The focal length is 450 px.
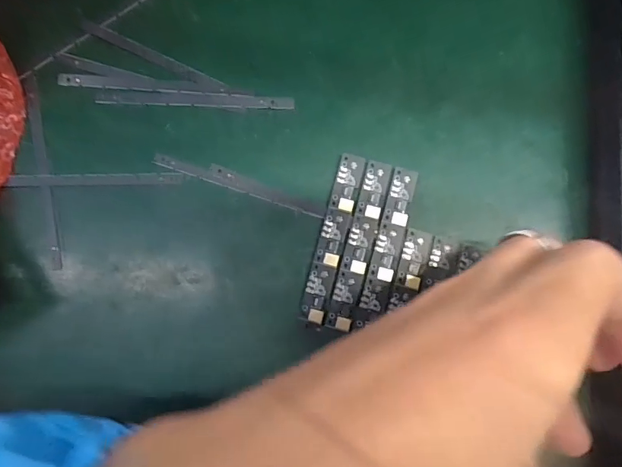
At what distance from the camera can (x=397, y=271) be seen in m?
0.20

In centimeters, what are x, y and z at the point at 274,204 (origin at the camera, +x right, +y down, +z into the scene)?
(-1.7, -1.3, 20.3)

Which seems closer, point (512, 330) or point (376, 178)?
point (512, 330)

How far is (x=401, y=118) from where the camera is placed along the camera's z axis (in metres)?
0.21

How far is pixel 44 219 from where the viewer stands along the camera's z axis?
0.677ft

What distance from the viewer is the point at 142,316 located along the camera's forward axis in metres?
0.20

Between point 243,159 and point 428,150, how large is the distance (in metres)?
0.09

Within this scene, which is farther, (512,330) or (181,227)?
(181,227)

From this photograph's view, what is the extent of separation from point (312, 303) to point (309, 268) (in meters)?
0.02

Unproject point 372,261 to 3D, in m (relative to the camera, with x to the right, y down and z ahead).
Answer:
(0.027, 0.012, 0.195)

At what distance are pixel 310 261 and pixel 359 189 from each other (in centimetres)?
3.9

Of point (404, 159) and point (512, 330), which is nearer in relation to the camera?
point (512, 330)

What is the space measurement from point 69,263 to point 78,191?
3.4 cm

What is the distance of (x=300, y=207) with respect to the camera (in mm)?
201

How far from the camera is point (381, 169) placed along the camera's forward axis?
0.656 ft

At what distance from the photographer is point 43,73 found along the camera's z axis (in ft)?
0.70

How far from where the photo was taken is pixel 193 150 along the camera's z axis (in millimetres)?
208

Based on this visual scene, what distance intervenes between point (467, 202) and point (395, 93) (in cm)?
6.1

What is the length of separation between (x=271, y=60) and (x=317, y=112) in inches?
1.38

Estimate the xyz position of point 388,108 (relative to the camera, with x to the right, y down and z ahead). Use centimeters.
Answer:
(3.6, -5.8, 20.8)

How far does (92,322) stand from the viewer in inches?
8.18
